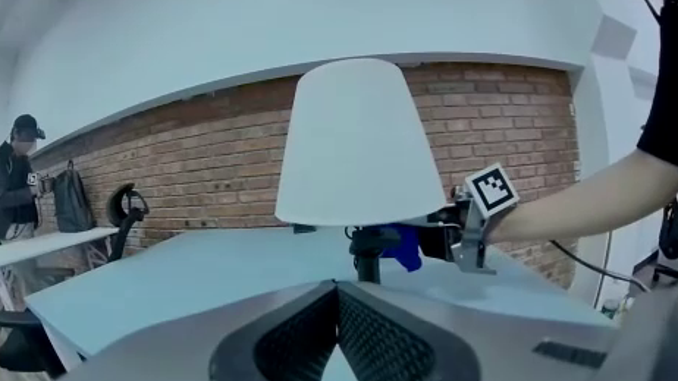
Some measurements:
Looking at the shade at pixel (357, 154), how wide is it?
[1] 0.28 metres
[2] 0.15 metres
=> [2]
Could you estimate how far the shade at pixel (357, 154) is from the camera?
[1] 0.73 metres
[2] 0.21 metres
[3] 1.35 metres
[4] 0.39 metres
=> [2]
